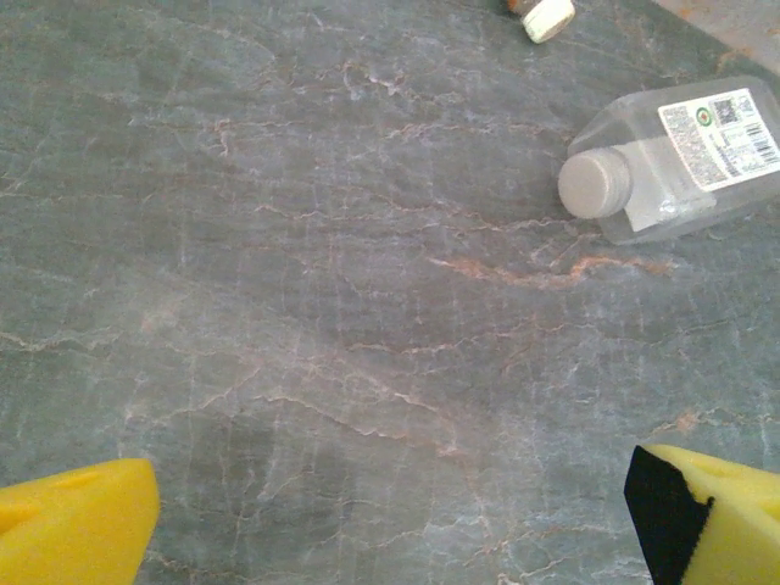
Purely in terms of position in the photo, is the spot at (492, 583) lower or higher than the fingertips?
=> Lower.
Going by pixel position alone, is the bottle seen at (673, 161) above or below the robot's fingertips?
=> Above.
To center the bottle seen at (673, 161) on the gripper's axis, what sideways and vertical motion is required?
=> 0.164 m right and 0.021 m up.
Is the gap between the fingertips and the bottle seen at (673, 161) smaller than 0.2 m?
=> No.
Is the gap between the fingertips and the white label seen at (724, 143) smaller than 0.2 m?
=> No.
